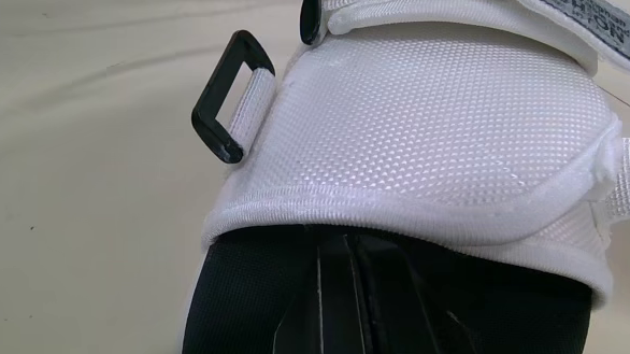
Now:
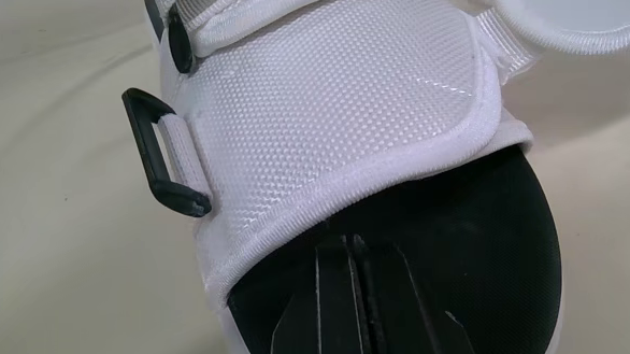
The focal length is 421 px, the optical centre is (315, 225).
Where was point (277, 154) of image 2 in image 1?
moved
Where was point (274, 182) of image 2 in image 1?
moved
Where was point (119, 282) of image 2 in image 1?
[103, 350]
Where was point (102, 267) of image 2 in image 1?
[84, 324]
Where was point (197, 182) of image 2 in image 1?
moved
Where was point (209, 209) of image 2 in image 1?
moved
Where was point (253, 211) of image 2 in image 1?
moved
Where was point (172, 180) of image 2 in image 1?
moved
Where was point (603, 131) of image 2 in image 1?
out of view
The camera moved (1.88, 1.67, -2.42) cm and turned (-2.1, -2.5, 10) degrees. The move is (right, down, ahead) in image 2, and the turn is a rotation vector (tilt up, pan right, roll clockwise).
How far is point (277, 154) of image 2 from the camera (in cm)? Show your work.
Same point in image 1: it moved, so can't triangulate
Estimated depth ≈ 9.1 cm
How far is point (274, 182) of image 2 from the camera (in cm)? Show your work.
Same point in image 1: it moved, so can't triangulate
Estimated depth ≈ 8.8 cm
